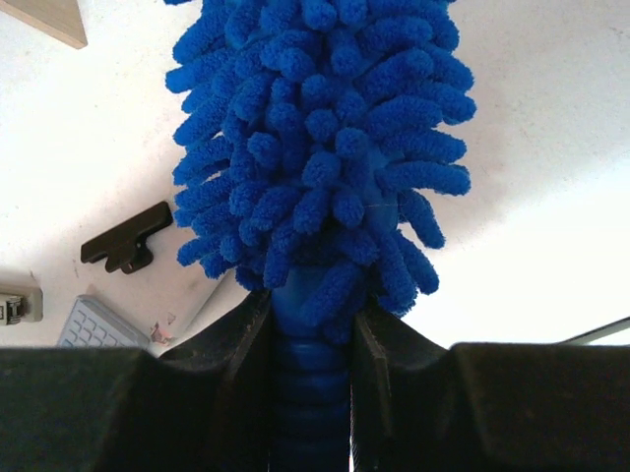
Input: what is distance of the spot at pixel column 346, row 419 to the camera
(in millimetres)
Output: 111 millimetres.
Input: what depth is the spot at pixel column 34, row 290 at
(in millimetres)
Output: 374 millimetres.
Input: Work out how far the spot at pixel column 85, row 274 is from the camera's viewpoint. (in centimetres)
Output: 36.1 centimetres.
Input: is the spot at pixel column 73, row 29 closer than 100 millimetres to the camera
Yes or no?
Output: No.
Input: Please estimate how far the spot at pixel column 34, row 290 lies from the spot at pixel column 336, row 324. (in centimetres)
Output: 38.8 centimetres.
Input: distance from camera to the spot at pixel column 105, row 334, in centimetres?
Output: 33.6 centimetres.
